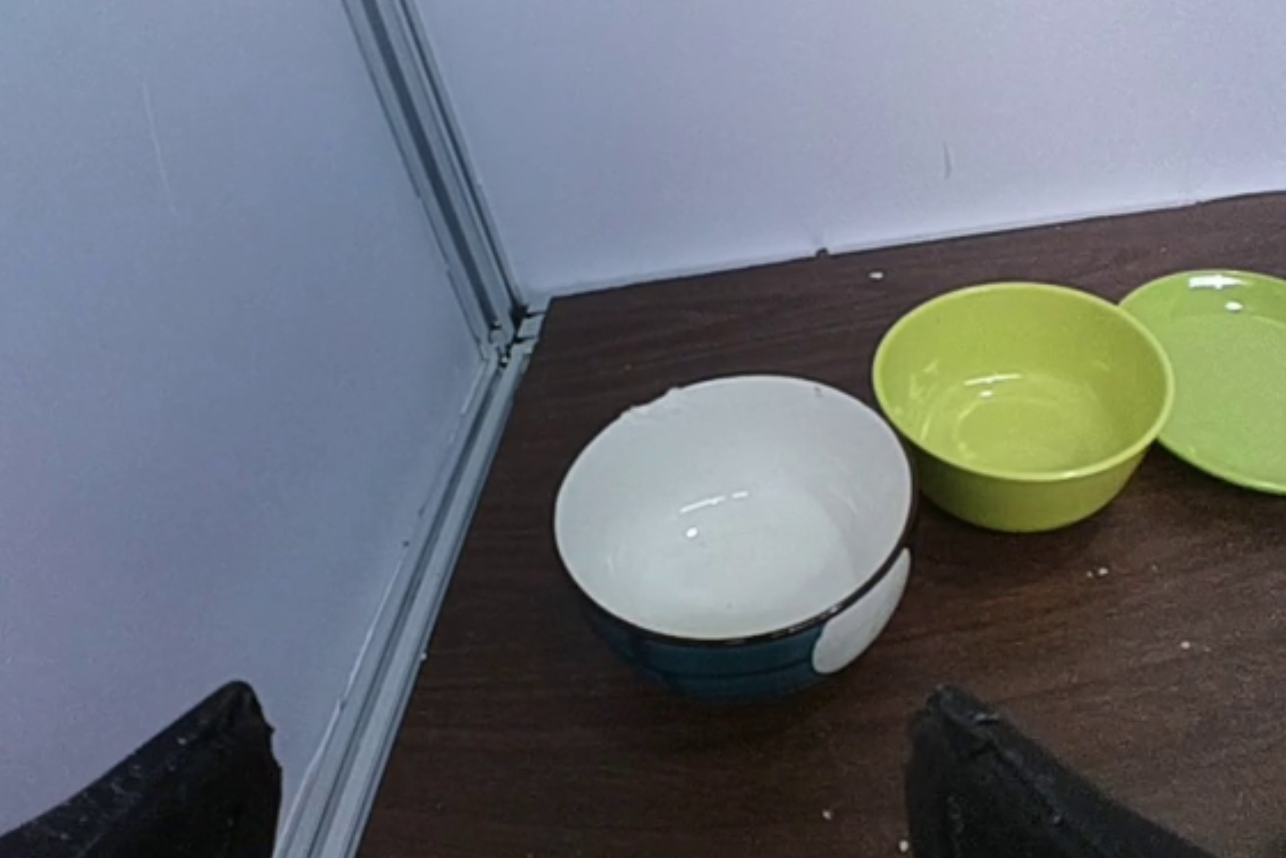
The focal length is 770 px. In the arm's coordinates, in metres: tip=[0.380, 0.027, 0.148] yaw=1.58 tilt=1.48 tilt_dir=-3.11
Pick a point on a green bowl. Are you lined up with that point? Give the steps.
Green bowl: at (1030, 395)
Where the gripper would land, going straight down: below the picture
Gap right in the picture ~ 0.158 m
Gap up in the picture ~ 0.180 m
Picture right, in the arm's axes = (cos(yaw), sin(yaw)) = (cos(1.58), sin(1.58)) = (-0.009, 1.000)
Picture up, in the arm's axes = (-sin(yaw), cos(yaw)) = (-1.000, -0.009)
Move = gap right * picture right + gap up * picture up = 0.158 * (-0.009, 1.000) + 0.180 * (-1.000, -0.009) = (-0.181, 0.156) m
New position = tip + move = (0.380, 0.027) + (-0.181, 0.156) = (0.199, 0.183) m
Distance to move = sqrt((-0.181)**2 + 0.156**2) = 0.239 m
Lined up (within 0.02 m)? 0.239 >= 0.02, so no
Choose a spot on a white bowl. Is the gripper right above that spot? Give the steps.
White bowl: at (734, 517)
Where the gripper would land, going straight down: below the picture
Gap right in the picture ~ 0.025 m
Gap up in the picture ~ 0.147 m
Picture right, in the arm's axes = (cos(yaw), sin(yaw)) = (cos(1.58), sin(1.58)) = (-0.009, 1.000)
Picture up, in the arm's axes = (-sin(yaw), cos(yaw)) = (-1.000, -0.009)
Move = gap right * picture right + gap up * picture up = 0.025 * (-0.009, 1.000) + 0.147 * (-1.000, -0.009) = (-0.147, 0.024) m
New position = tip + move = (0.380, 0.027) + (-0.147, 0.024) = (0.233, 0.051) m
Distance to move = sqrt((-0.147)**2 + 0.024**2) = 0.149 m
Lined up (within 0.02 m)? 0.149 >= 0.02, so no
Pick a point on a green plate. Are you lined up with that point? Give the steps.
Green plate: at (1222, 326)
Where the gripper would land, going straight down: below the picture
Gap right in the picture ~ 0.282 m
Gap up in the picture ~ 0.195 m
Picture right, in the arm's axes = (cos(yaw), sin(yaw)) = (cos(1.58), sin(1.58)) = (-0.009, 1.000)
Picture up, in the arm's axes = (-sin(yaw), cos(yaw)) = (-1.000, -0.009)
Move = gap right * picture right + gap up * picture up = 0.282 * (-0.009, 1.000) + 0.195 * (-1.000, -0.009) = (-0.198, 0.280) m
New position = tip + move = (0.380, 0.027) + (-0.198, 0.280) = (0.182, 0.307) m
Distance to move = sqrt((-0.198)**2 + 0.280**2) = 0.343 m
Lined up (within 0.02 m)? 0.343 >= 0.02, so no
